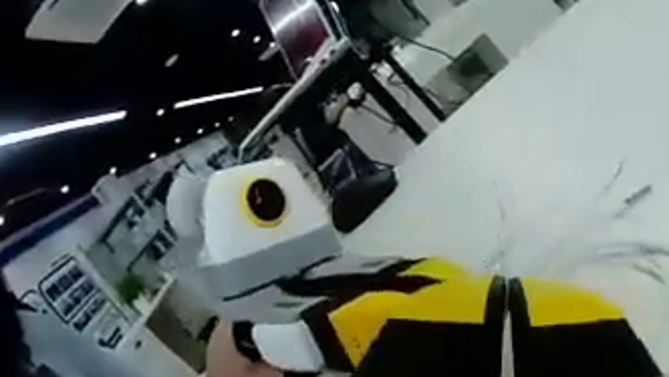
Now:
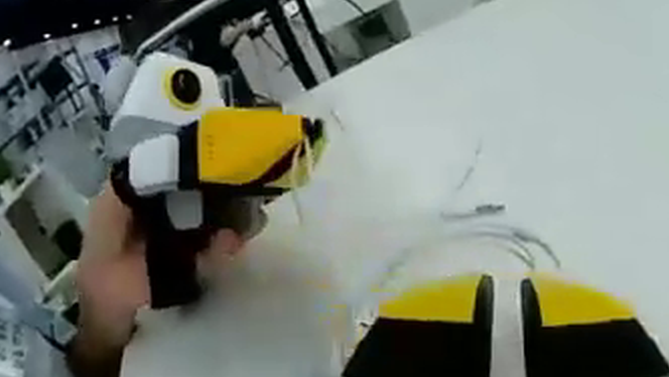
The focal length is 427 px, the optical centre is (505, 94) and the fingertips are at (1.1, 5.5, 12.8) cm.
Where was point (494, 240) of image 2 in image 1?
[620, 259]
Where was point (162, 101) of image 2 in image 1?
[242, 224]
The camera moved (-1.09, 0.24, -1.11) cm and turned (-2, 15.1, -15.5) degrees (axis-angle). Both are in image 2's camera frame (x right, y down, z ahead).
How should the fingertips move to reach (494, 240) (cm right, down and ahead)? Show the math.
Match in image 1: (620, 259)
Lens distortion: too large to triangulate
Estimated depth ~ 18.4 cm
Right of the camera ~ -0.5 cm
Down from the camera ~ 6.6 cm
From the fingertips = (right, down, depth) - fingertips = (-0.5, 6.6, 18.4) - (1.1, 5.5, 12.8) = (-1.6, 1.1, 5.6) cm
Between the fingers? no
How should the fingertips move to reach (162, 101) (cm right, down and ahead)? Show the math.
Match in image 1: (242, 224)
Lens distortion: too large to triangulate
Estimated depth ~ 18.2 cm
Right of the camera ~ -19.3 cm
Down from the camera ~ 0.4 cm
From the fingertips = (right, down, depth) - fingertips = (-19.3, 0.4, 18.2) - (1.1, 5.5, 12.8) = (-20.4, -5.1, 5.4) cm
Between the fingers? no
